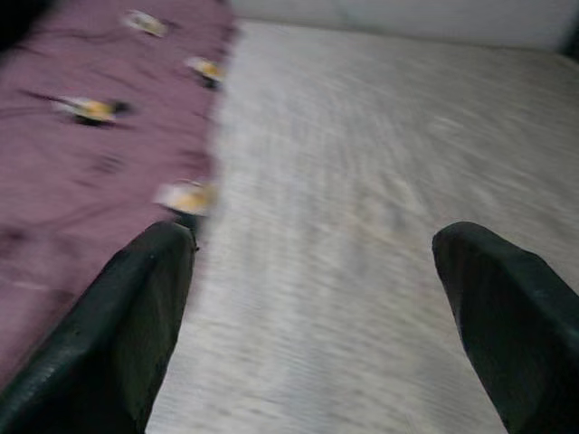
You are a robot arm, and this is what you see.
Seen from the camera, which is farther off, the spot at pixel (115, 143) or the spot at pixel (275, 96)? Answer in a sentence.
Of the spot at pixel (115, 143) and the spot at pixel (275, 96), the more distant from the viewpoint is the spot at pixel (275, 96).
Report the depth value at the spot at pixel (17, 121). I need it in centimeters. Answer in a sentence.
From the look of it, the spot at pixel (17, 121) is 68.3 cm from the camera.
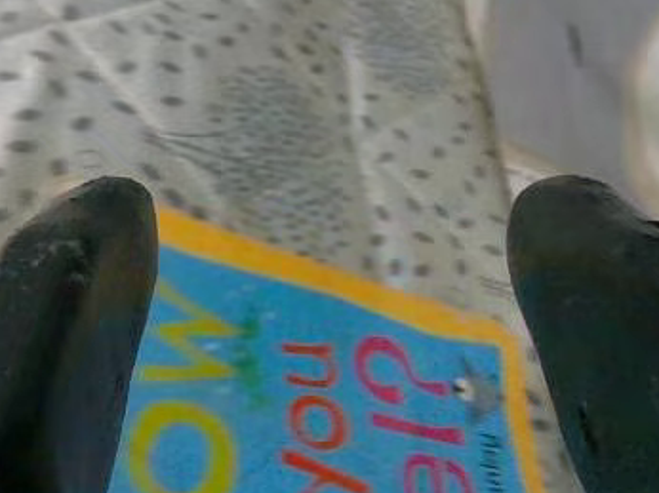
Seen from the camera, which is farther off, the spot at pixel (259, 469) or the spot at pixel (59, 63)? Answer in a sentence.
Of the spot at pixel (259, 469) and the spot at pixel (59, 63), the more distant from the viewpoint is the spot at pixel (59, 63).
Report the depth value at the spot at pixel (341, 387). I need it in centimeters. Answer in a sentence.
From the look of it, the spot at pixel (341, 387) is 25.8 cm from the camera.
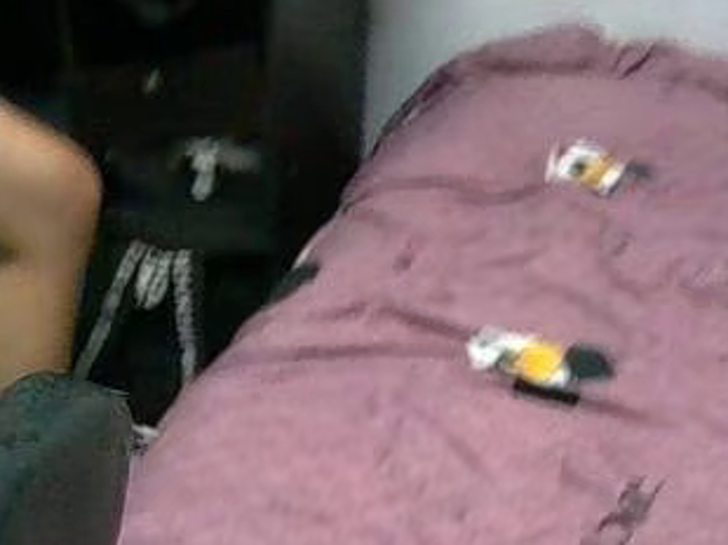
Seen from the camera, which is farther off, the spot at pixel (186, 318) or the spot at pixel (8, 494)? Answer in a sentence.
Of the spot at pixel (186, 318) and the spot at pixel (8, 494), the more distant from the viewpoint is the spot at pixel (186, 318).
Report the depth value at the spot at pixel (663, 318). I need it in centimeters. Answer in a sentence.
From the look of it, the spot at pixel (663, 318) is 87.7 cm from the camera.
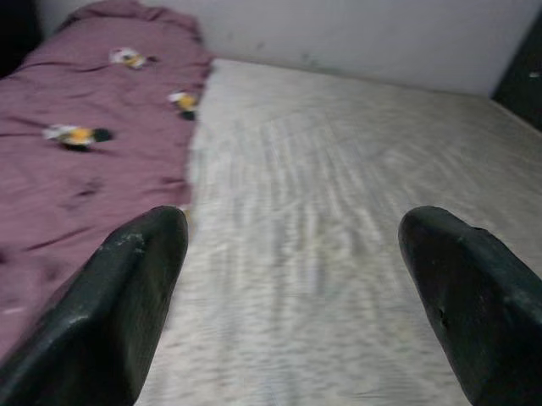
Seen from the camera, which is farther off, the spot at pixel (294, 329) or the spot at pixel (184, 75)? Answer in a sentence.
Of the spot at pixel (294, 329) and the spot at pixel (184, 75), the more distant from the viewpoint is the spot at pixel (184, 75).
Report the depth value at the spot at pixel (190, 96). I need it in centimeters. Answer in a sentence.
From the look of it, the spot at pixel (190, 96) is 91.2 cm from the camera.
